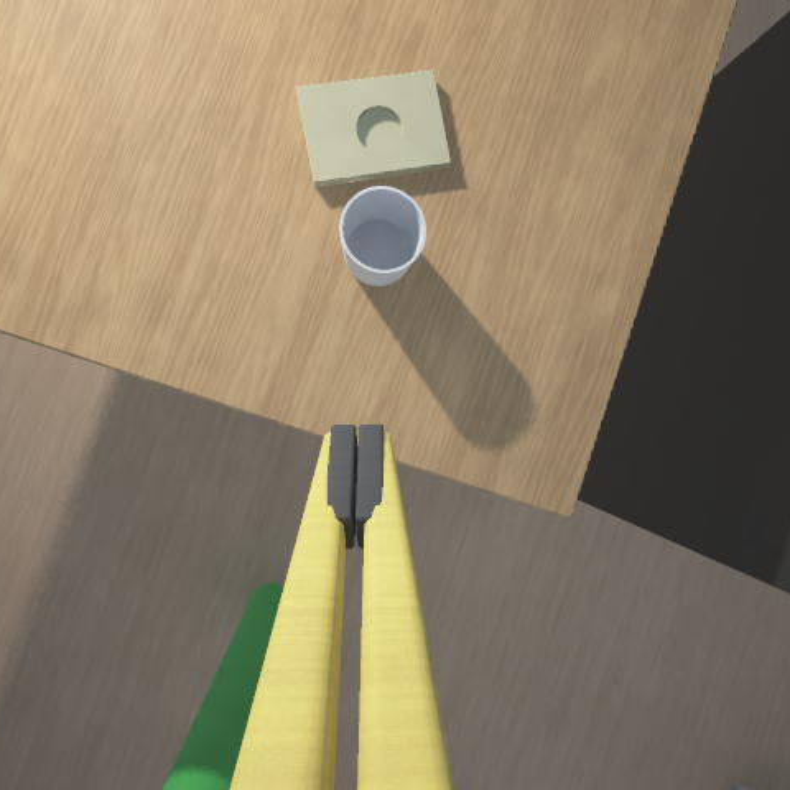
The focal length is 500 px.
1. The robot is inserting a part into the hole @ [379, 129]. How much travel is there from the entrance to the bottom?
0.005 m
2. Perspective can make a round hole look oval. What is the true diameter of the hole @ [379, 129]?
0.033 m
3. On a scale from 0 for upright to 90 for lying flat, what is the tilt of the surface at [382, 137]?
90 degrees
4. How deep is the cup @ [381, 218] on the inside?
0.046 m
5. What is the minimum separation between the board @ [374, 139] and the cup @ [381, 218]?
0.027 m
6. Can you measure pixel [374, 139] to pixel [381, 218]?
0.056 m
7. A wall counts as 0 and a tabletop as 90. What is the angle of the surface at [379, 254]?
90 degrees
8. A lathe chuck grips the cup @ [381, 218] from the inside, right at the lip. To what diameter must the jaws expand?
0.049 m
